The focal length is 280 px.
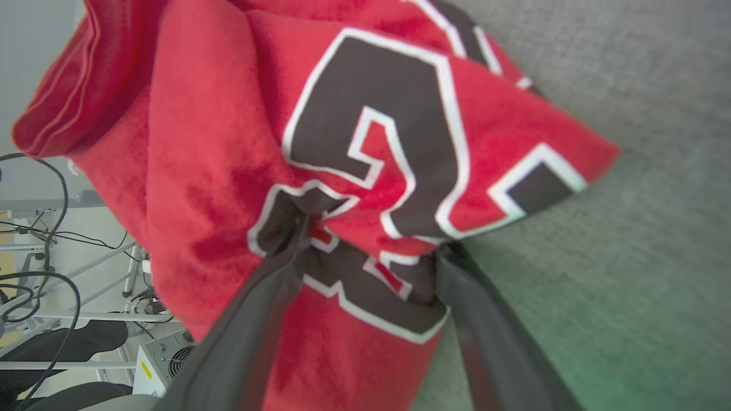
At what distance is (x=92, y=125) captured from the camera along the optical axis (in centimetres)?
11.3

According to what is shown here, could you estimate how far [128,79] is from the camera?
114 millimetres

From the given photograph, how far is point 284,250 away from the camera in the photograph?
0.086m

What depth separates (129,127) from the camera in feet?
0.386

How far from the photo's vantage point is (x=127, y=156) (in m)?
0.118

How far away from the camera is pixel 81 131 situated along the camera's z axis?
0.112 meters
